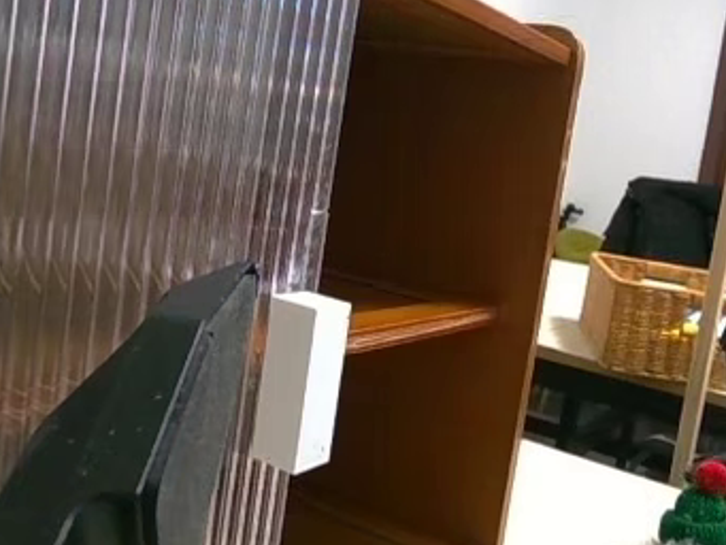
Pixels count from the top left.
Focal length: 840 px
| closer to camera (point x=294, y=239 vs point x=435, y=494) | point x=294, y=239 |
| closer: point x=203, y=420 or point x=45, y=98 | point x=203, y=420 |
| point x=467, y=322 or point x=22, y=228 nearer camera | point x=22, y=228 |
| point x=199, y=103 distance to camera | 25.8 cm |
